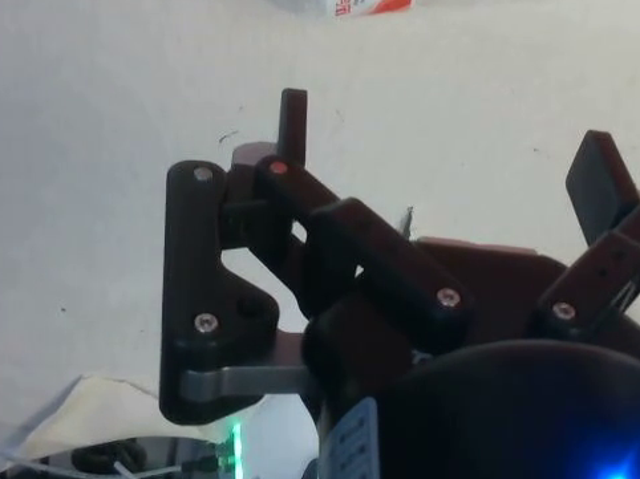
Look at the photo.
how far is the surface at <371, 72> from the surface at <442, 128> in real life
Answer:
2.9 inches
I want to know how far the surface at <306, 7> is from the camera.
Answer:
19.5 inches
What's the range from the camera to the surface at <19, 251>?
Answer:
23.9 inches
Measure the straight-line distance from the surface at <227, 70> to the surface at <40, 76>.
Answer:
4.5 inches
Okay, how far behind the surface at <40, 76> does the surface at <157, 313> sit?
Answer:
6.4 inches
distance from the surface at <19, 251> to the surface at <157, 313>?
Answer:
4.7 inches
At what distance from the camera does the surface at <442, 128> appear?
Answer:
22.5 inches
